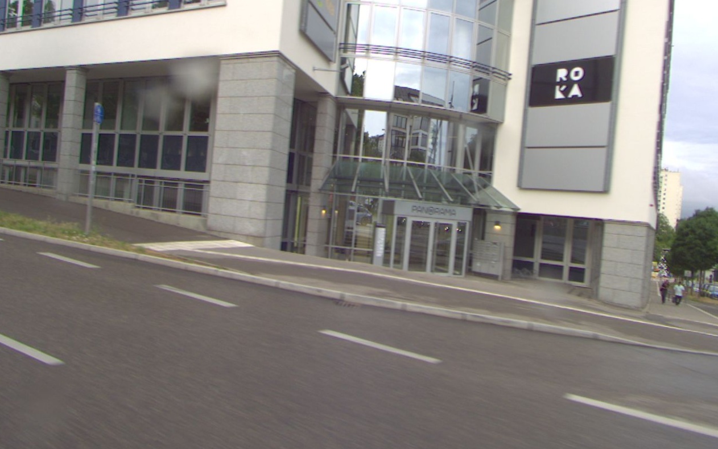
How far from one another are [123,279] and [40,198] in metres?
14.3

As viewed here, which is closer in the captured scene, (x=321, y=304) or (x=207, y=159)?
(x=321, y=304)

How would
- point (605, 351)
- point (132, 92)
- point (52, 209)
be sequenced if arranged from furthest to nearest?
point (132, 92) > point (52, 209) > point (605, 351)

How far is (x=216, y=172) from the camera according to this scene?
16330 mm

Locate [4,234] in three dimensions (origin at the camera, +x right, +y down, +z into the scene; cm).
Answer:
(-719, 20, 1154)

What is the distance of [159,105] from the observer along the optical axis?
2324 centimetres

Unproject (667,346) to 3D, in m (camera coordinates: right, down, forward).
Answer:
(5.70, 2.16, 10.30)

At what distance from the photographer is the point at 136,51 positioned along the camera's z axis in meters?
18.2

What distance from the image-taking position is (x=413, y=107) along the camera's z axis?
21.5m

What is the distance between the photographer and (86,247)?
11.0 metres

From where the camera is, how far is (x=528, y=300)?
13.7m

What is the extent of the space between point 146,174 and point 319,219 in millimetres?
6500

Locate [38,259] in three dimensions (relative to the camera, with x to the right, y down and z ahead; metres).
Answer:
(-5.27, 0.55, 9.36)

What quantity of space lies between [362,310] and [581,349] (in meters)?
3.42

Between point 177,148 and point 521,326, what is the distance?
47.7ft

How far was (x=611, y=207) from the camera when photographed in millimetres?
19846

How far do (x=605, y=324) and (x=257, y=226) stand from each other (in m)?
9.05

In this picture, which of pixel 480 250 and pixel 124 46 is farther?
pixel 480 250

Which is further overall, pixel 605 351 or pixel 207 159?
pixel 207 159

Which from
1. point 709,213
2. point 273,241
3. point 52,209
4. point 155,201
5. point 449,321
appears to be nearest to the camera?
point 449,321

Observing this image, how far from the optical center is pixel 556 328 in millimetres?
9772

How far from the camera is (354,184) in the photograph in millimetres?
20659

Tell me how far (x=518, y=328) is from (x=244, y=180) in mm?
9015
